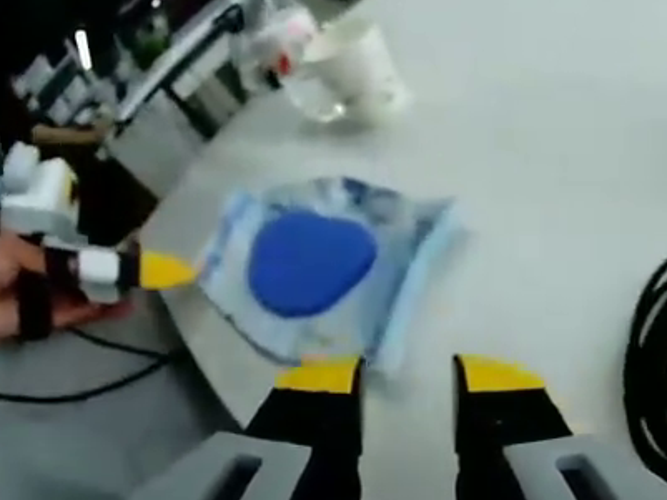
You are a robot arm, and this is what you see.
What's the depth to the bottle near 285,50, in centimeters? 27.4
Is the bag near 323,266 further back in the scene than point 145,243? Nope
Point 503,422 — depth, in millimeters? 67
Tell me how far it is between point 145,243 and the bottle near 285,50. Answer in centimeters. 32.8
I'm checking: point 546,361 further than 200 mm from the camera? Nope
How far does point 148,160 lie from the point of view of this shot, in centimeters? 153.8
